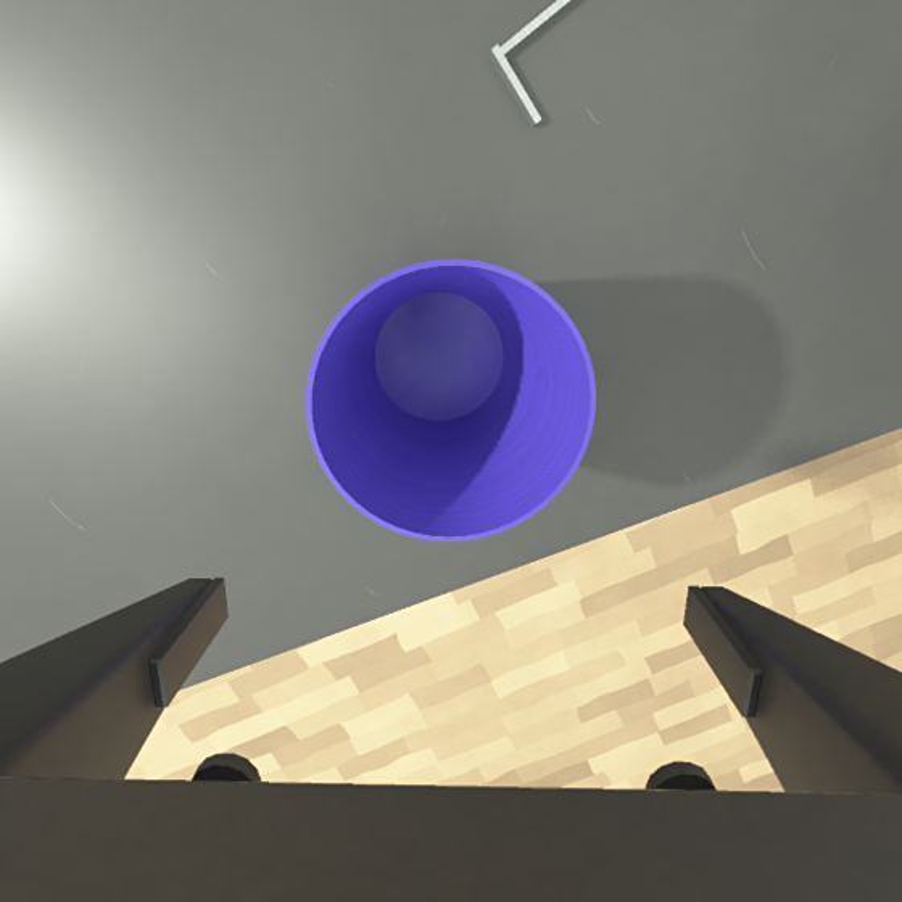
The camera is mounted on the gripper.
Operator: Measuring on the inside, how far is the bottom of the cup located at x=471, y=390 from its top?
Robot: 8.1 cm
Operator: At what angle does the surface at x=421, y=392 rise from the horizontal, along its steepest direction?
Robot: 0 deg
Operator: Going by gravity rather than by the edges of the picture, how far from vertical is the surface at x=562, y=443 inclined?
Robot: 7 deg
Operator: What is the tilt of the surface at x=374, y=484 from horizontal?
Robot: 82 deg
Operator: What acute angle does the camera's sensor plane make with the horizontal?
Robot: 19 deg
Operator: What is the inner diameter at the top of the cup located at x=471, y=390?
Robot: 7.7 cm
